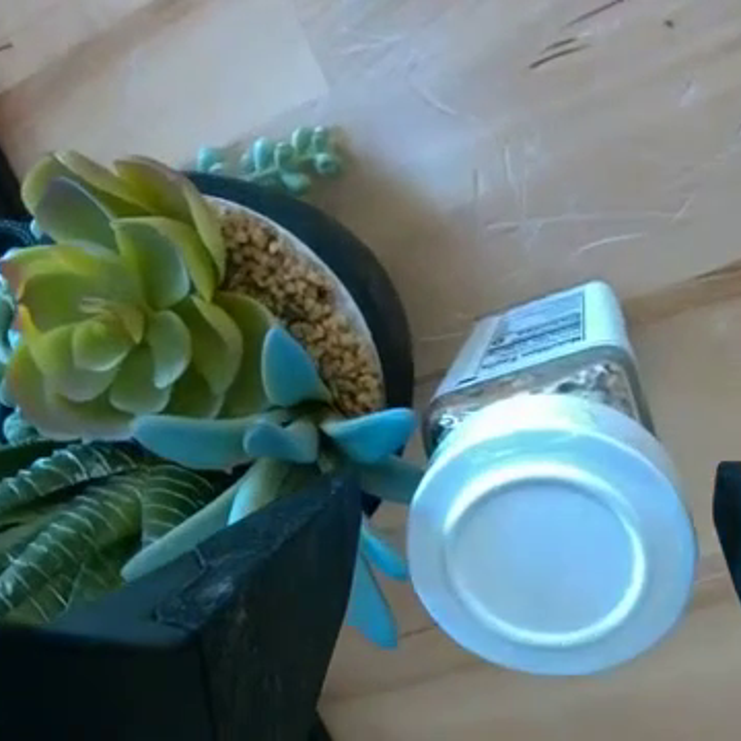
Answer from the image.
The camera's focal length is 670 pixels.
(1) To drag a selection box from the center of the succulent located at (143, 278) to the center of the white-lidded jar located at (550, 523) in top-origin pixel coordinates, would the y displacement be positive or negative?
Solution: positive
(2) To place a cup beside the succulent located at (143, 278) on the side away from the white-lidded jar located at (550, 523), should it go right or left of the succulent located at (143, 278) in the image?
Solution: left
(3) If the robot's leftward approach in the camera view was meant to end in line with the succulent located at (143, 278), which error did it make, overshot or stopped short?
Solution: stopped short
(4) In a left-right mirrored copy of this photo, which side shows the white-lidded jar located at (550, 523), left or right?
Solution: left
(5) A scan reads the image's pixels row by row starting from the bottom. Which does it reach first, the succulent located at (143, 278) or the white-lidded jar located at (550, 523)?
Solution: the white-lidded jar
